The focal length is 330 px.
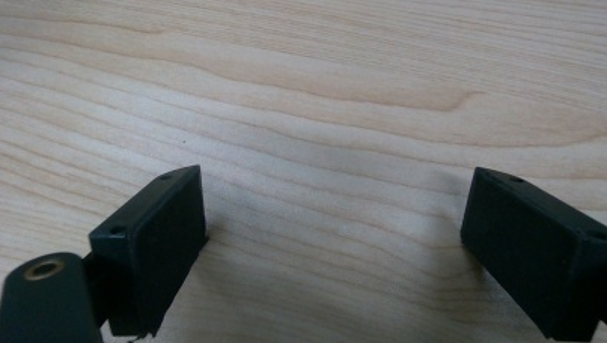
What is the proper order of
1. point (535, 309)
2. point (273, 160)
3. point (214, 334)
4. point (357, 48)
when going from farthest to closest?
point (357, 48), point (273, 160), point (214, 334), point (535, 309)

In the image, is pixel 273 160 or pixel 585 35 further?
pixel 585 35

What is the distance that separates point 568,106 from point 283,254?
0.395 feet

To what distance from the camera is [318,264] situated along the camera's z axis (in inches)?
3.82

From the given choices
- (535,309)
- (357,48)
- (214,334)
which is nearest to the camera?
(535,309)

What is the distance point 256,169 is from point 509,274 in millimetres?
77

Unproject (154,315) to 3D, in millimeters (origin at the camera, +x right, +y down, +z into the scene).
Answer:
(-30, 29, 65)

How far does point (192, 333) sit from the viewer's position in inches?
3.49

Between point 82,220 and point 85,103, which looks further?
point 85,103

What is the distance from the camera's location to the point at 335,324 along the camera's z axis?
9.0cm

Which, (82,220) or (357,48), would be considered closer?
(82,220)

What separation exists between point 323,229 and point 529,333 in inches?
2.45

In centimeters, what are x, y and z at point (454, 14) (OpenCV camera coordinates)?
(6.9, -7.2, 14.9)

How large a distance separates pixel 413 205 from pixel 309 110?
0.166ft

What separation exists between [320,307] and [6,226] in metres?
0.101

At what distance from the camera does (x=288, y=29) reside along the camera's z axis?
0.144m

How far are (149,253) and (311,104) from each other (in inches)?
3.18

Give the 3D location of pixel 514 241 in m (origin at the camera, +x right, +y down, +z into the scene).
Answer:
(0.046, 0.015, 0.072)

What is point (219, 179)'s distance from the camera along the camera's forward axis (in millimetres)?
110

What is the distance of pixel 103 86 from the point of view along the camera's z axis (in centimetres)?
12.9

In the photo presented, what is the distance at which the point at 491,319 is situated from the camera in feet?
0.295

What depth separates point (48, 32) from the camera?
0.472ft

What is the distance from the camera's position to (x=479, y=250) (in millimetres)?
87
